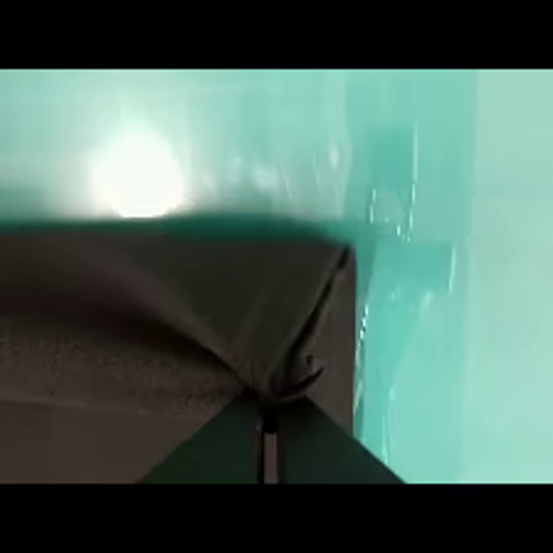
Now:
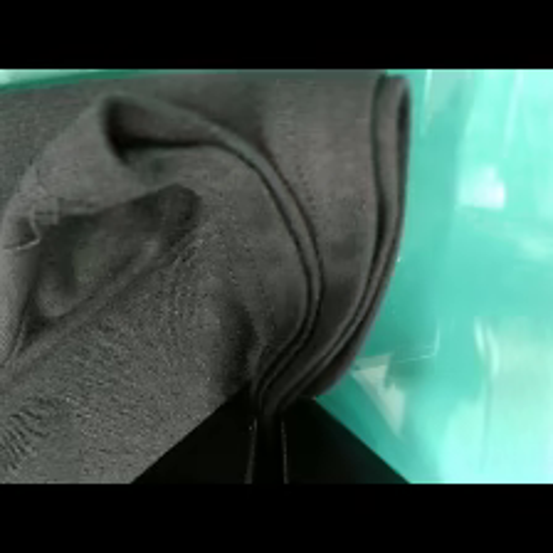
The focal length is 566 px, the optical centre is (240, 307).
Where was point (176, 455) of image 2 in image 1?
on the gripper
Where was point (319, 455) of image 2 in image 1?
on the gripper
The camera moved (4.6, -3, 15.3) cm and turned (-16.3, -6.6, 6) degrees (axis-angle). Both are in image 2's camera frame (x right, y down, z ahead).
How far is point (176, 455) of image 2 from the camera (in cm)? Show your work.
Match in image 1: it moves with the camera, so can't triangulate
Depth ≈ 11.6 cm
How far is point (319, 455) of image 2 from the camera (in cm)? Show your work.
Match in image 1: it moves with the camera, so can't triangulate
Depth ≈ 11.2 cm
